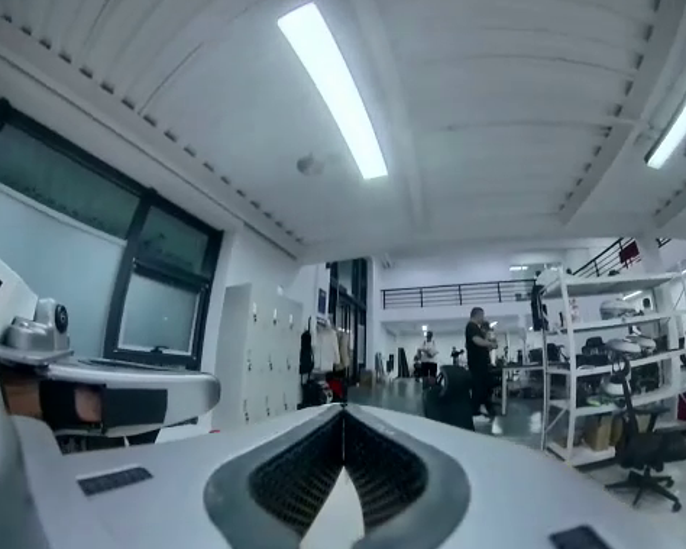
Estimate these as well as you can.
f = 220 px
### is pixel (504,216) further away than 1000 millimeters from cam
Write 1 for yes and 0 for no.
1

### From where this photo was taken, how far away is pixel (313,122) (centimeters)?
I'd say 149.8 centimeters.

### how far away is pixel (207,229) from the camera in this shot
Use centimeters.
Roughly 231.0 centimeters.

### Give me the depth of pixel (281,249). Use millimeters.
Close to 3014 millimeters.

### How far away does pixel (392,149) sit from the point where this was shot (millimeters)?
The depth is 1689 millimeters.

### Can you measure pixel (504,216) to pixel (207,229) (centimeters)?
Roughly 350.3 centimeters in a straight line.

